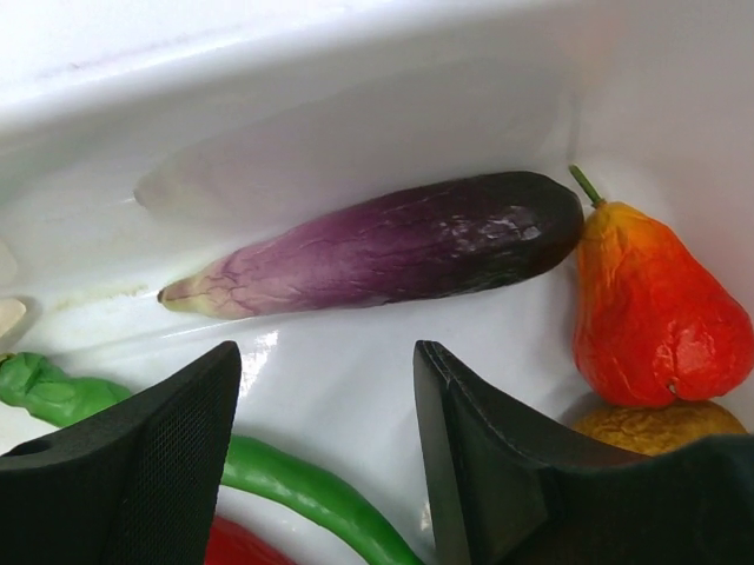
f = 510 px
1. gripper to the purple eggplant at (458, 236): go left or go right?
Right.
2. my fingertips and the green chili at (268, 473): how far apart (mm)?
About 87 millimeters.
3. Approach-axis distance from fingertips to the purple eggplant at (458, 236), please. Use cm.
About 5.1 centimeters.
